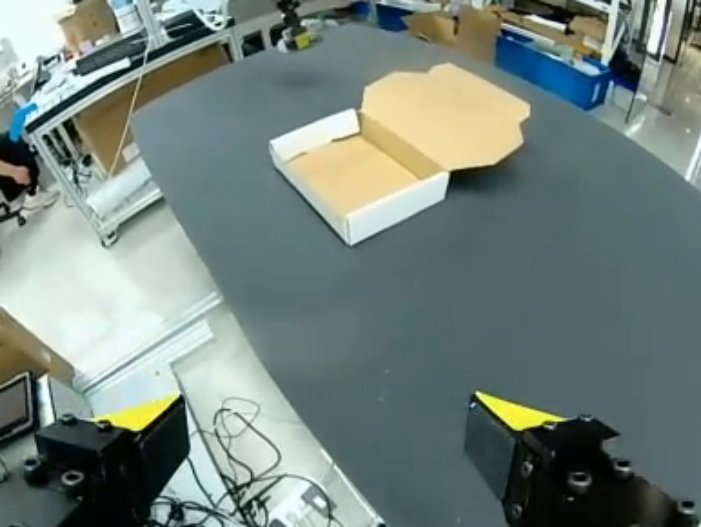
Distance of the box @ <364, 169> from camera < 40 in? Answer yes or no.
yes
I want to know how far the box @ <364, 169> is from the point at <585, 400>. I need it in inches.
15.2 in
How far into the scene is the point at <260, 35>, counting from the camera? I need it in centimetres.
191.7 cm
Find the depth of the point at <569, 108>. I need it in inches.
23.7 in
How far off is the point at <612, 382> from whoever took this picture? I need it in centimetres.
29.1 cm
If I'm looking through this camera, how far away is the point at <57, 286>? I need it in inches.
56.2 in
